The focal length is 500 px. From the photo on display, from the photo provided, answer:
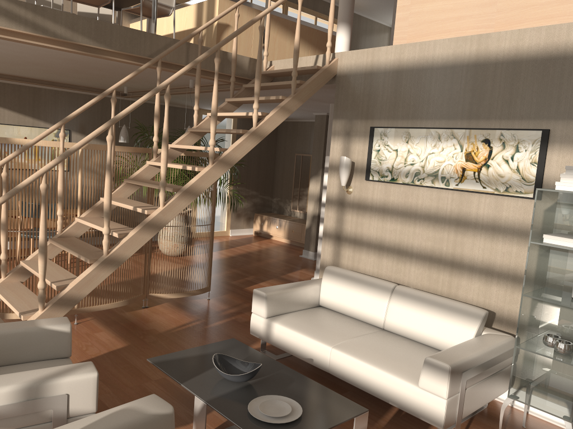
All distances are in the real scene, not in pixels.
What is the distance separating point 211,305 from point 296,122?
5.52 m

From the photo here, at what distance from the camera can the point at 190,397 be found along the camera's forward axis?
3.35 m

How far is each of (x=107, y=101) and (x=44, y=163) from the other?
13.2ft

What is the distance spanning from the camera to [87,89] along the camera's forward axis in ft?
24.8

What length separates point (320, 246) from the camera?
6.73 metres

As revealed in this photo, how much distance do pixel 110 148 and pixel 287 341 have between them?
190 cm

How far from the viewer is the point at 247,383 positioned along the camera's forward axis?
9.77ft

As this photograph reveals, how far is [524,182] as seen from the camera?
3.53 meters

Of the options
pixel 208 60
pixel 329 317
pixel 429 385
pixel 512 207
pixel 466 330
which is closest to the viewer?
pixel 429 385

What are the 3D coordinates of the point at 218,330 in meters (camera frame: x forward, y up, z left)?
(4.64, -1.09, 0.64)

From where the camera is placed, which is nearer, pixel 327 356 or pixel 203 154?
pixel 327 356

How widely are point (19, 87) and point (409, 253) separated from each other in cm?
595

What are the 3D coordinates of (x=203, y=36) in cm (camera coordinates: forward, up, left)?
(644, 231, 107)

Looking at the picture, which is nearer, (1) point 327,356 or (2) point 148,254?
(1) point 327,356

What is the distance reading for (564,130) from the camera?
3338 mm

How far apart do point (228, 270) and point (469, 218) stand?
13.1ft

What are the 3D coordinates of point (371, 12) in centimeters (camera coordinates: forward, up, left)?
(1144, 466, -197)

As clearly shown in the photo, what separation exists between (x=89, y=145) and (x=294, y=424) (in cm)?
304

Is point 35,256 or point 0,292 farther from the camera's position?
point 35,256

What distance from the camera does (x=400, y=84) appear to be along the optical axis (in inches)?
168

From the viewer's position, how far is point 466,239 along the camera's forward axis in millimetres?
3870

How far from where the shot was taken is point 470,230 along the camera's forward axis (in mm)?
3840

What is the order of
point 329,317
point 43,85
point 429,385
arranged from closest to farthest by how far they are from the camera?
1. point 429,385
2. point 329,317
3. point 43,85
